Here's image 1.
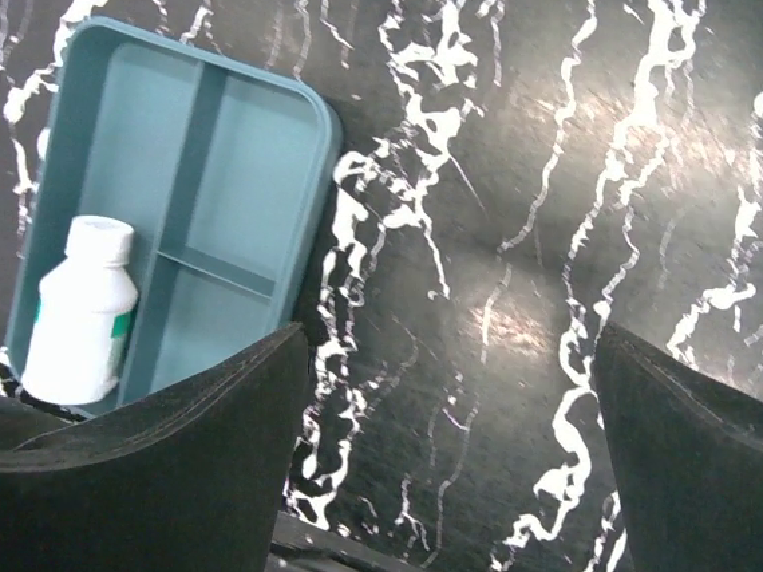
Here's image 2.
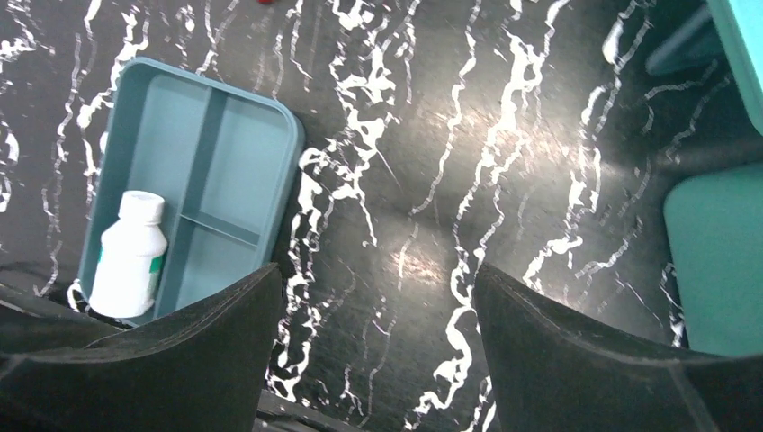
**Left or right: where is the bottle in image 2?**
left

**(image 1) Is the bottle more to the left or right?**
left

